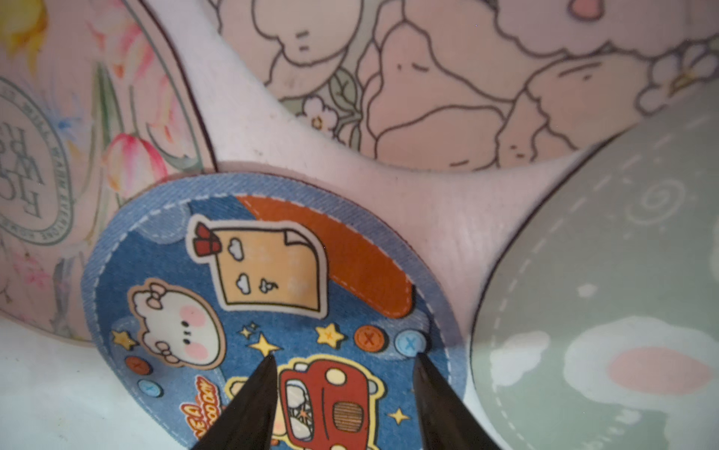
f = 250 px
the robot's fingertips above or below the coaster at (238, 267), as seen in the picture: below
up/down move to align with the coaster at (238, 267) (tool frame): up by 2.3 centimetres
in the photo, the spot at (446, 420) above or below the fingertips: below
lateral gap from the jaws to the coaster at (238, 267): left by 4.9 centimetres
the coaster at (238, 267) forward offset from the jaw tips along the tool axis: 2.7 centimetres
